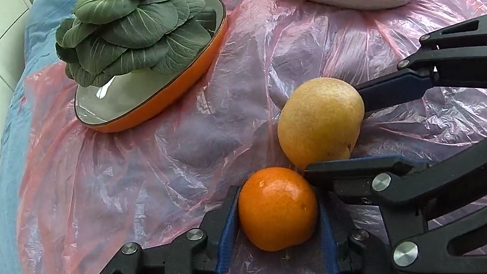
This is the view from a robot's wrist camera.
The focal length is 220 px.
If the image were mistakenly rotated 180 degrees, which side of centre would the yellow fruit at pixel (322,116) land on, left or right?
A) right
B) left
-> B) left
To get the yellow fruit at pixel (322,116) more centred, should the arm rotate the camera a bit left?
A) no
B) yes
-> A) no
